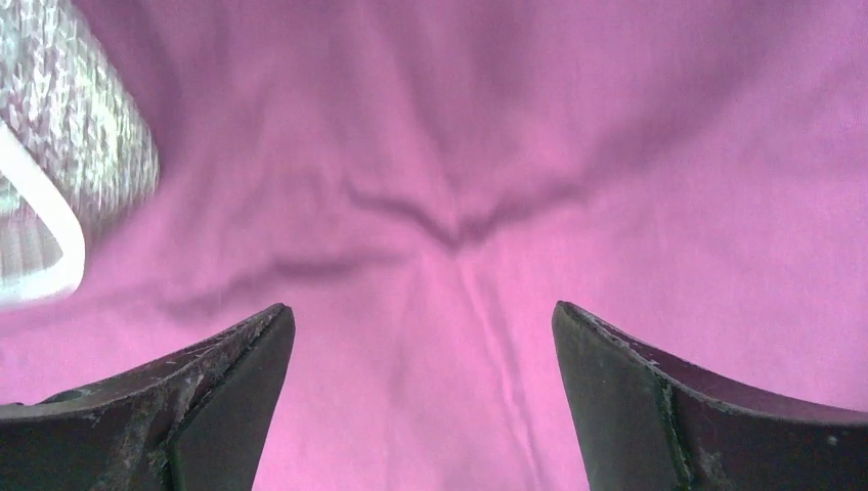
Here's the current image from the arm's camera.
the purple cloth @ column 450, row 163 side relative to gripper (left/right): right
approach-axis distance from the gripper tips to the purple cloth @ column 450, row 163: 73 mm
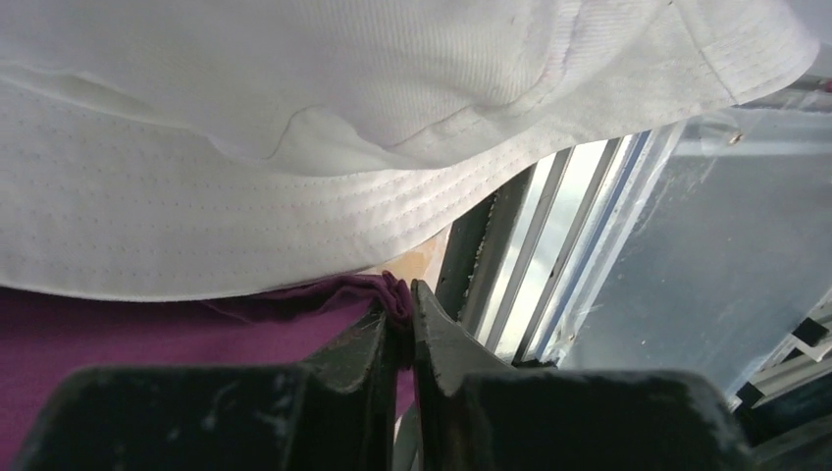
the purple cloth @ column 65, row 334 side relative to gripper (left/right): left
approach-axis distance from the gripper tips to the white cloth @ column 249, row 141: 20 mm
